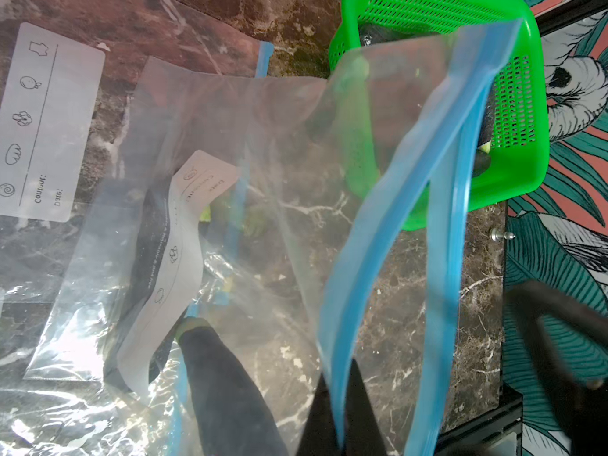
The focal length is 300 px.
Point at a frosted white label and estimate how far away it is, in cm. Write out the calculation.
Position in the image: (36, 153)
Edge pixels: (21, 216), (62, 36)
Apparent span = sqrt((62 - 21)^2 + (216 - 36)^2) = 185 px
True span ≈ 13.9 cm
Depth = focal length * true span / apparent span = 300 * 13.9 / 185 = 22.5 cm
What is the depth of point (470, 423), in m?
0.522
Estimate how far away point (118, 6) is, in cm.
25.8
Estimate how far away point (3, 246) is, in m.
0.221
